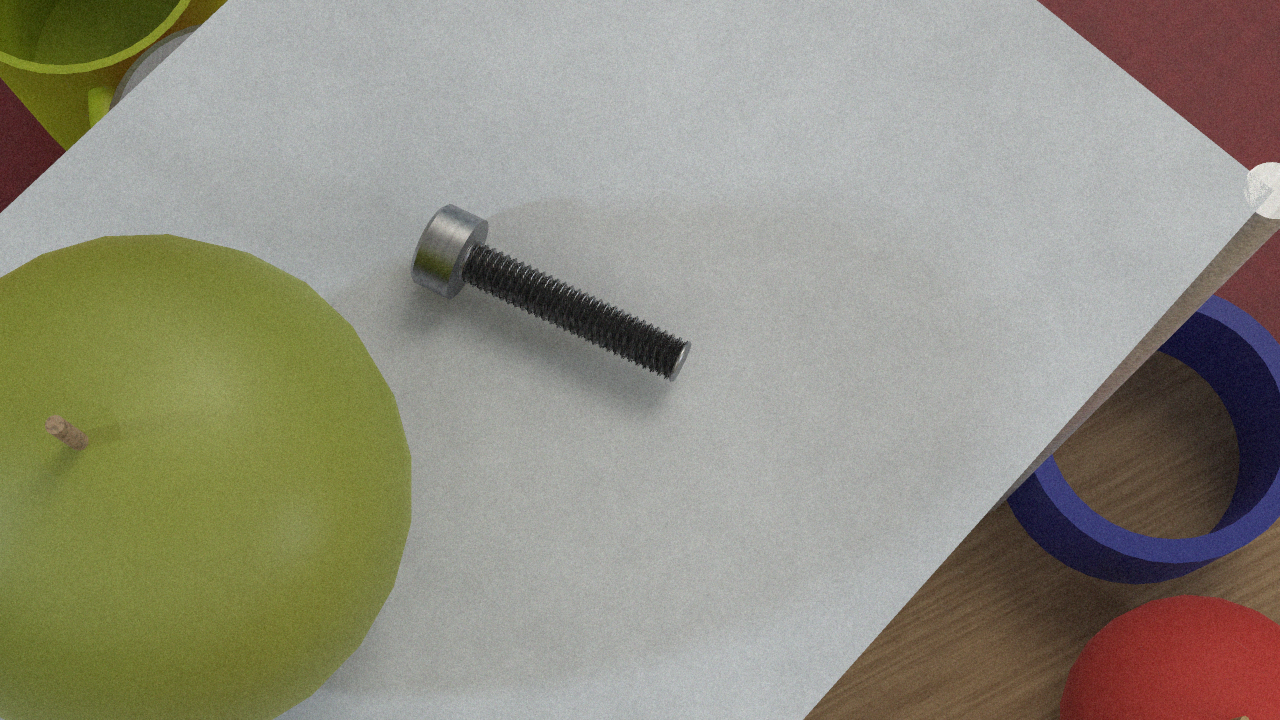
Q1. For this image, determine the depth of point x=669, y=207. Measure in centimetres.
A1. 32.6 cm

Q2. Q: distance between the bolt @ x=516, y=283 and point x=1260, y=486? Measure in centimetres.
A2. 35.4 cm

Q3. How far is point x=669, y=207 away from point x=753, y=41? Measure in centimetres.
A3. 3.6 cm

